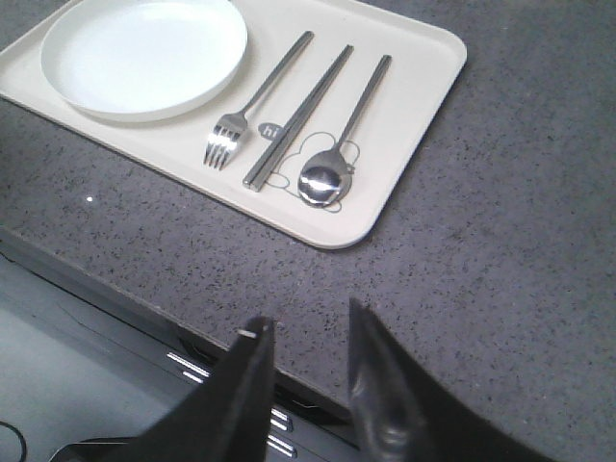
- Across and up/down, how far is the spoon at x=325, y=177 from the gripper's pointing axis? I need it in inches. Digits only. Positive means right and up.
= (0.4, -1.1)
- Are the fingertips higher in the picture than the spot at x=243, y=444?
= yes
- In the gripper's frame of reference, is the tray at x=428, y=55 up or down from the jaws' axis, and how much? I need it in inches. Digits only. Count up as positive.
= 2.3
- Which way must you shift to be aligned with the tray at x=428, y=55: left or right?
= right
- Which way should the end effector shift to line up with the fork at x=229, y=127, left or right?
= left
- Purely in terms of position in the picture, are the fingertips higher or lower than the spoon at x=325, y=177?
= lower
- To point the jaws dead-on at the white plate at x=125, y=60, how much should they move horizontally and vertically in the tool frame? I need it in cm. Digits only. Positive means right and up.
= (-17.2, 5.4)
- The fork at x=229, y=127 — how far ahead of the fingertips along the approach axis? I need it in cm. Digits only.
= 28.4
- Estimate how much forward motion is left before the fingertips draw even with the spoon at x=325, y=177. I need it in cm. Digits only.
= 26.0
